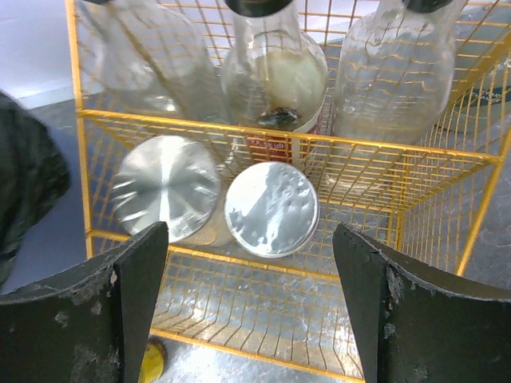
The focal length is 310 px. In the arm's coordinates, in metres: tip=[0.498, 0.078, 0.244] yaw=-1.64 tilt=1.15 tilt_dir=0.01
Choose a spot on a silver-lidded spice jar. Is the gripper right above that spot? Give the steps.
Silver-lidded spice jar: at (272, 203)
Where the gripper would land: (259, 238)
Gap right in the image ≈ 0.009 m
Gap up in the image ≈ 0.020 m
Image right, in the arm's axes = (cos(yaw), sin(yaw)) = (cos(-1.64), sin(-1.64)) = (-0.069, -0.998)
Image up, in the arm's axes = (-sin(yaw), cos(yaw)) = (0.998, -0.069)
Move = gap right * image right + gap up * image up = 0.009 * (-0.069, -0.998) + 0.020 * (0.998, -0.069) = (0.019, -0.010) m
Goal = tip + move = (0.498, 0.078) + (0.019, -0.010) = (0.517, 0.068) m
Distance to move = sqrt(0.019^2 + (-0.010)^2) = 0.021 m
Lined up (within 0.02 m)? 0.021 >= 0.02, so no
